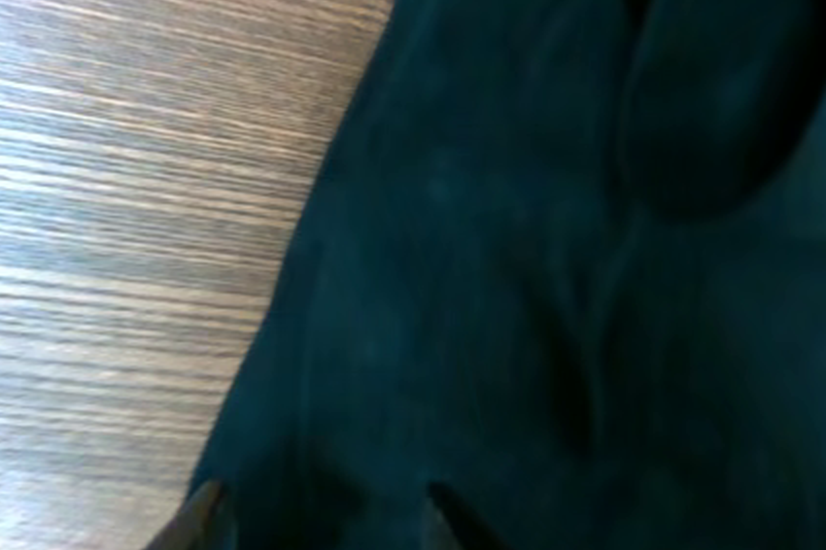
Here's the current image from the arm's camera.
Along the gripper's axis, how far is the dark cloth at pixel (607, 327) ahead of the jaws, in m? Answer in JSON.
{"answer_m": 0.054}

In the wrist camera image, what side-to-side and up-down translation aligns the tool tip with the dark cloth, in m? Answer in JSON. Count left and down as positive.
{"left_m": -0.063, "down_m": -0.001}

